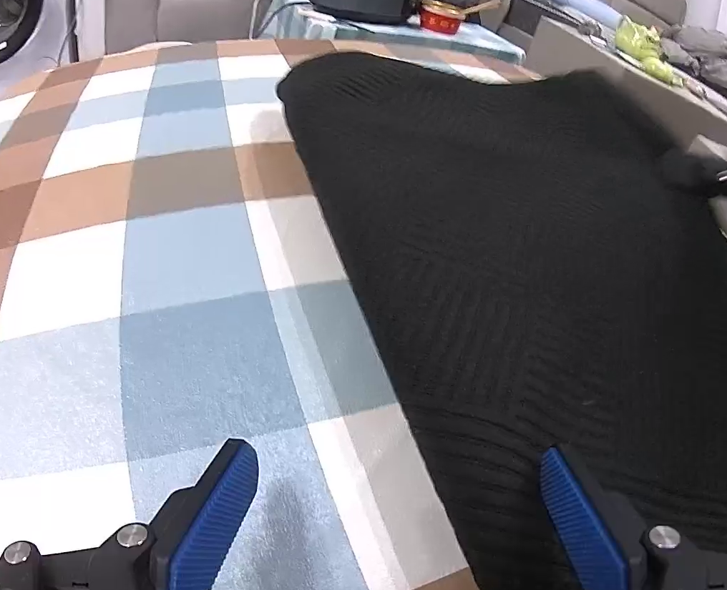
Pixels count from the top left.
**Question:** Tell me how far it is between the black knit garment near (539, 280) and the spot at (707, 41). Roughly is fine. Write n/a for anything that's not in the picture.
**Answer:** 3146 mm.

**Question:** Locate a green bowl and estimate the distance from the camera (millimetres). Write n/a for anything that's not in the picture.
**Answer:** n/a

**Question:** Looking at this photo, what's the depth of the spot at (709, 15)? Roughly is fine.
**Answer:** 2446 mm.

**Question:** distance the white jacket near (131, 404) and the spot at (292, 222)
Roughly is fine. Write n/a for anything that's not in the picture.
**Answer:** n/a

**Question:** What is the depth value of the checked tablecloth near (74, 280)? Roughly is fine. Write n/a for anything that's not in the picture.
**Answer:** 201 mm.

